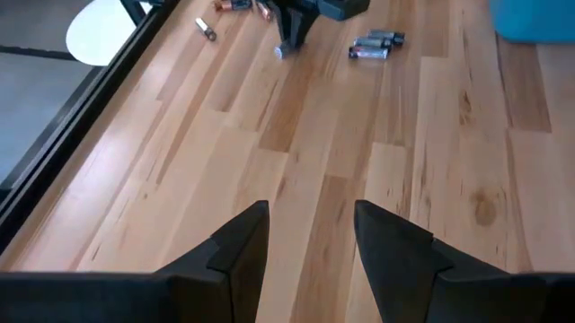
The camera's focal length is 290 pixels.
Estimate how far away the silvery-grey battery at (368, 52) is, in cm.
37.2
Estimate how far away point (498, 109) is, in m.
0.318
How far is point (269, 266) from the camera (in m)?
0.269
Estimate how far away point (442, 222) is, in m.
0.268
